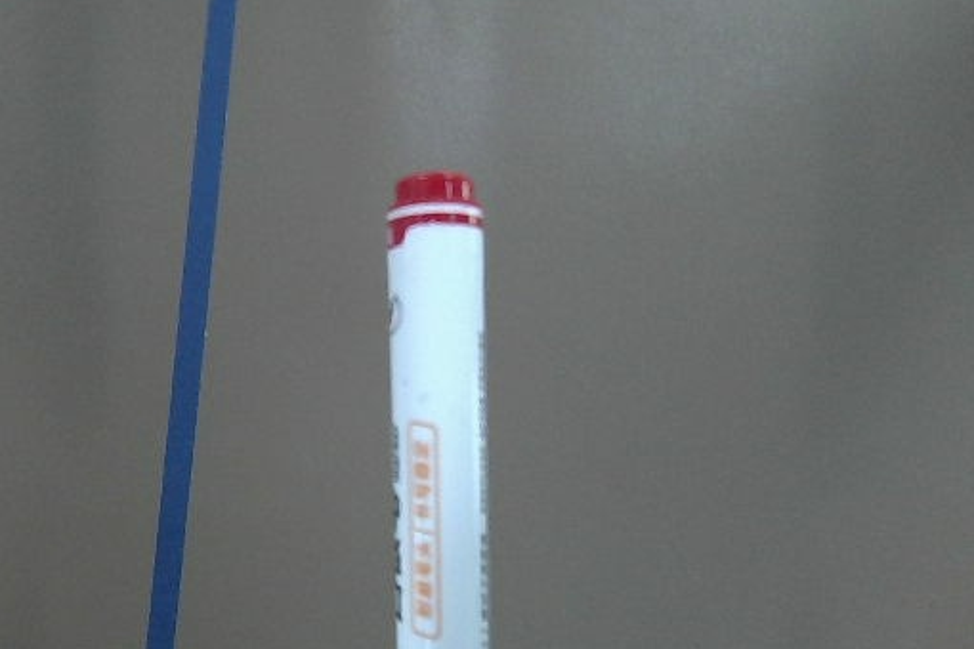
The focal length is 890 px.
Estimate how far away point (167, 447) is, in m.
0.324
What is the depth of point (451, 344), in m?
0.125
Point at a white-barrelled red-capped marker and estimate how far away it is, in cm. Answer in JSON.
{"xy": [434, 260], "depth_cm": 12.4}
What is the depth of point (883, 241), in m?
0.350
